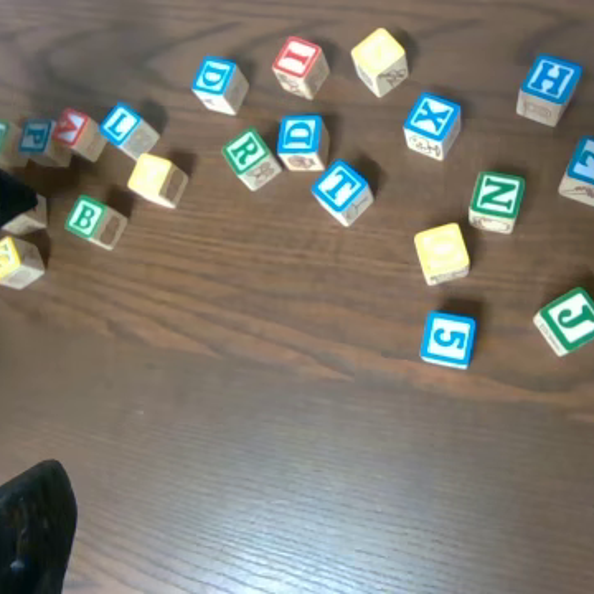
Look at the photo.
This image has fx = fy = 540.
Which lateral direction should the end effector move to get clear of the yellow cube at (439, 241)?
Answer: Left.
Horizontally, is the gripper on the left of the blue-lettered cube at (433, 122)?
Answer: Yes.
Which vertical direction, in this photo, should the gripper move to close the distance between itself and the blue-lettered cube at (433, 122)?
Answer: Up.
